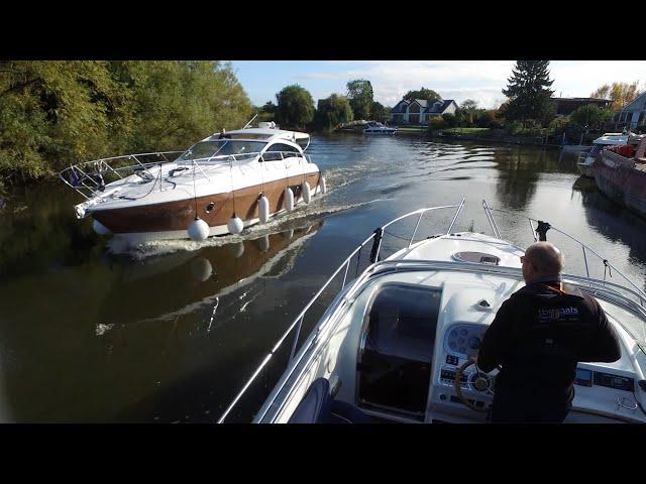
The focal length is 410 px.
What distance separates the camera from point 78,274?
8.88 meters

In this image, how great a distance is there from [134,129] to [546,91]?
2239 inches

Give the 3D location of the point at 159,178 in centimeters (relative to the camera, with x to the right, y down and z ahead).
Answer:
(-398, -154, 998)

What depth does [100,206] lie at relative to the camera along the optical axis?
8.94 meters

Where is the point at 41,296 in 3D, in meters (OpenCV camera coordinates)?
(-5.34, 1.04, 7.76)

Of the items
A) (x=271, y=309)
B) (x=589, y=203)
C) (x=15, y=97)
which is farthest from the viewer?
(x=589, y=203)

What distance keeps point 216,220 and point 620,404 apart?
30.1 feet

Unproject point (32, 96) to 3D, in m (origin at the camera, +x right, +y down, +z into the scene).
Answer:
(-9.38, -4.72, 13.22)

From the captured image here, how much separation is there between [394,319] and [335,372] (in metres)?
0.94

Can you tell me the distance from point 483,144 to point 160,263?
43463mm

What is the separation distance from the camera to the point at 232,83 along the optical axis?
2988cm

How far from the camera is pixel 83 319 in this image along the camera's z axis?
7004 mm

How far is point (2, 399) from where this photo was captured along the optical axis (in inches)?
200

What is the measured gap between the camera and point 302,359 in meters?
3.17

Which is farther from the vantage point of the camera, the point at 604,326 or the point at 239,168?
the point at 239,168

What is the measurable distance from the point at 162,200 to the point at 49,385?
4967mm

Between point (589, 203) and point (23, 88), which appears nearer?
point (23, 88)

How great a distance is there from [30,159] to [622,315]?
16.0m

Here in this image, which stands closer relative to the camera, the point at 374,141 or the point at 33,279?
the point at 33,279

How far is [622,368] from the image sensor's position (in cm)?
309

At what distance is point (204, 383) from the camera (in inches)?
211

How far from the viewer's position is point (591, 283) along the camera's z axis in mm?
4023

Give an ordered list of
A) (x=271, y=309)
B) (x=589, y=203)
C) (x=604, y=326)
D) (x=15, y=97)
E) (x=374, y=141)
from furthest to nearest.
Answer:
(x=374, y=141), (x=589, y=203), (x=15, y=97), (x=271, y=309), (x=604, y=326)
